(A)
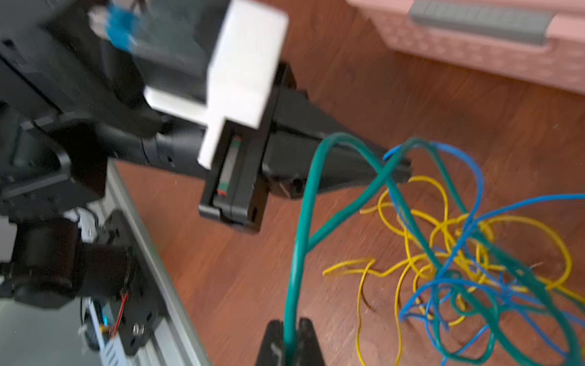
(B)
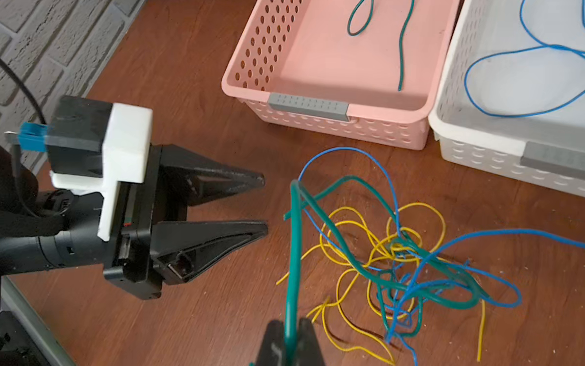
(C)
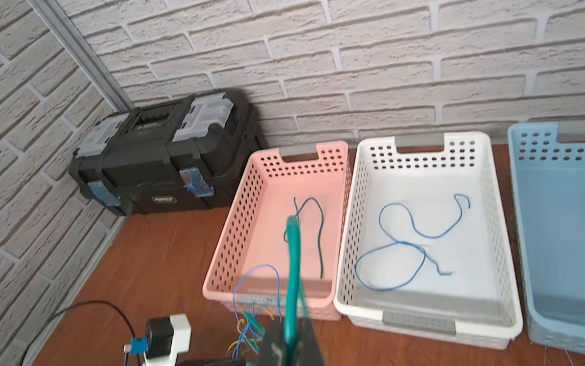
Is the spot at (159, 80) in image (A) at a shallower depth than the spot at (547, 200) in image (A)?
Yes.
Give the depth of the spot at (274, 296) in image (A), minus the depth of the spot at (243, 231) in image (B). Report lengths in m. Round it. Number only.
0.09
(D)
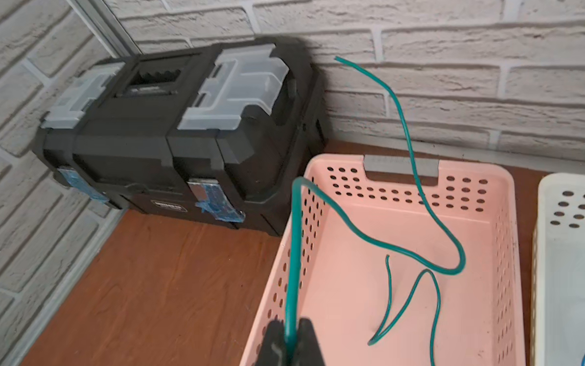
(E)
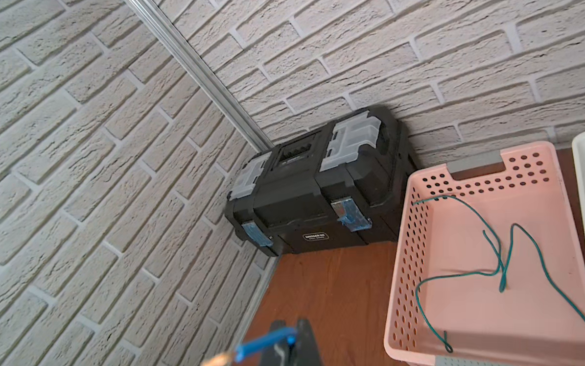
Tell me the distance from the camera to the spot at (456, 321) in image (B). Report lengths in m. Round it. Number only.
0.27
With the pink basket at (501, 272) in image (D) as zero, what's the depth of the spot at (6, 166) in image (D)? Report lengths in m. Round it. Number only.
0.18
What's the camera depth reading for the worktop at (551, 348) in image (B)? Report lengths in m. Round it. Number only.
0.25
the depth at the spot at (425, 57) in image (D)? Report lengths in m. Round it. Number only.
0.37
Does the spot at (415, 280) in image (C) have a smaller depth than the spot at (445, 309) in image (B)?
No.
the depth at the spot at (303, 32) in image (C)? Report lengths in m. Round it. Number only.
0.59
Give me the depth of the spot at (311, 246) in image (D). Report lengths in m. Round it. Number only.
0.40
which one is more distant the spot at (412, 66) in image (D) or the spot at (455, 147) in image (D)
spot at (455, 147) in image (D)
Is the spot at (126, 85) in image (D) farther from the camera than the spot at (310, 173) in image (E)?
No.
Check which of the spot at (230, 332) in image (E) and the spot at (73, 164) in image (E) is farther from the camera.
spot at (230, 332) in image (E)
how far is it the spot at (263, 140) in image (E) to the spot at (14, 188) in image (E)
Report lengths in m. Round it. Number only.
0.54
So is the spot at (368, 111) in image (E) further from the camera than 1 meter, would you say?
No.
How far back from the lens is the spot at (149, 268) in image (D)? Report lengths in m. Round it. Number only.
0.50
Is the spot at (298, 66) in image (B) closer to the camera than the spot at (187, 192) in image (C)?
Yes.
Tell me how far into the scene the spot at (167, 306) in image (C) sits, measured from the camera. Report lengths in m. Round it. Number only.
0.62
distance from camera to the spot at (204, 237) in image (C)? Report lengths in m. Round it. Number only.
0.70
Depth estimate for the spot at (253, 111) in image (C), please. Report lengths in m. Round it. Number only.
0.75
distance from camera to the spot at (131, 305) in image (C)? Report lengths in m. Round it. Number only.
0.65
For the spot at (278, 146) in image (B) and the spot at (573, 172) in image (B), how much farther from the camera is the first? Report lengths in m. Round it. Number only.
0.18
